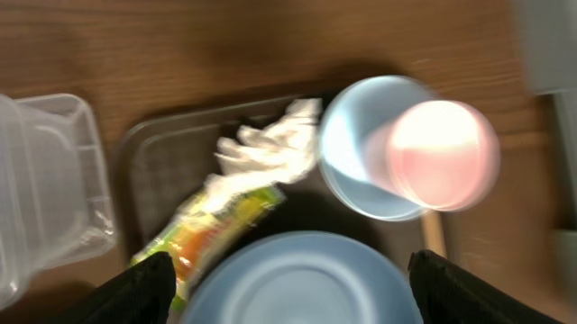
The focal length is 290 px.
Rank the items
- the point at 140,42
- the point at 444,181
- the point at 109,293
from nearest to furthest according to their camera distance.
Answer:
the point at 109,293 < the point at 444,181 < the point at 140,42

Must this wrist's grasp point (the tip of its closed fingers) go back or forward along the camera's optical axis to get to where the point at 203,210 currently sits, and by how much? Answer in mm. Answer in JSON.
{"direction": "forward", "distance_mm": 148}

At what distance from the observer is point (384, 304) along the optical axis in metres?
0.277

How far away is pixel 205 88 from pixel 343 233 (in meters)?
0.190

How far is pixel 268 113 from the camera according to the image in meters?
0.278

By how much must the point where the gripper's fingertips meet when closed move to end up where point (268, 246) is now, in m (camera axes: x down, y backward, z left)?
(0.041, -0.164, 0.019)

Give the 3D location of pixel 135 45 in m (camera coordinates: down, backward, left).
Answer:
(-0.108, -0.266, 0.142)

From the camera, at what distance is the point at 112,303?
0.064 meters

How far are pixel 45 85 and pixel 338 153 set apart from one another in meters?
0.266

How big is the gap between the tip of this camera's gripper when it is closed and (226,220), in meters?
0.164

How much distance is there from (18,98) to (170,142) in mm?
134

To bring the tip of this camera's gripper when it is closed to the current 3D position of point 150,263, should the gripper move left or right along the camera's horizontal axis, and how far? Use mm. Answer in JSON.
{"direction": "left", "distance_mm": 38}

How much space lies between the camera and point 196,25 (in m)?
0.274

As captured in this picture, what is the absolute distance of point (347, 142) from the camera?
0.893 feet

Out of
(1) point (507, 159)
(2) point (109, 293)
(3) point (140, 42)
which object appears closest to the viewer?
(2) point (109, 293)

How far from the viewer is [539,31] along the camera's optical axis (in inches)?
11.94

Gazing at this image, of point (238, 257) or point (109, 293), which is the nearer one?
point (109, 293)

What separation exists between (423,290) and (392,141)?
0.127 meters

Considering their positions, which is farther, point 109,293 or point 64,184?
point 64,184

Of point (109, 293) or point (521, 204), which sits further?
point (521, 204)

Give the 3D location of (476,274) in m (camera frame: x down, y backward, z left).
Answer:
(0.117, -0.303, -0.194)

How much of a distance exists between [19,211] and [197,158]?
0.127 m

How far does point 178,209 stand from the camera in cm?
26.5

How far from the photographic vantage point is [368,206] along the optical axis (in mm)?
245

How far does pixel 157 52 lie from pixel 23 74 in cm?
11.4

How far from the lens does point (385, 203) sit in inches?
9.94

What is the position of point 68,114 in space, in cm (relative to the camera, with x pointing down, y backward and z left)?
(-4.2, -25.3, 19.3)
